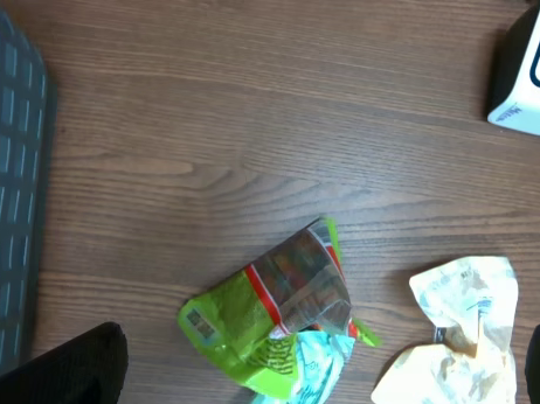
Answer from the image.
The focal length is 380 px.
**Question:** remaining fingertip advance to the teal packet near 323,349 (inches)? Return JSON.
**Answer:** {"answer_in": 7.2}

